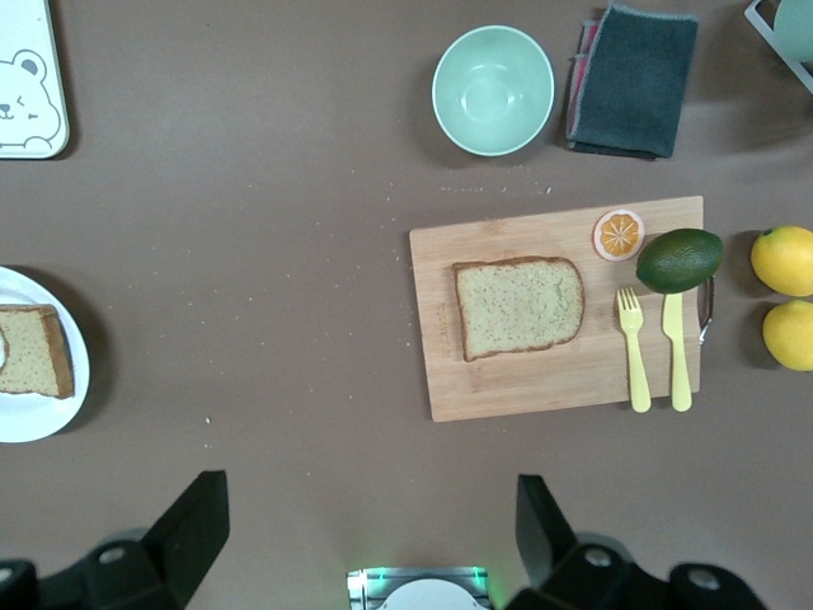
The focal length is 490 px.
Would the white plate near (29, 416) need to be nudged right or left to be horizontally centred in the image?
right
quick one: does the white plate near (29, 416) move right or left to get to the slice?
right
If the cutting board near (582, 371) stays put, which way does the white plate near (29, 416) go to reach it, right or left?
right
In the robot's view, is the slice narrower than 0.28 metres?
yes
To reach the slice in this image, which way should the white plate near (29, 416) go vertically?
up
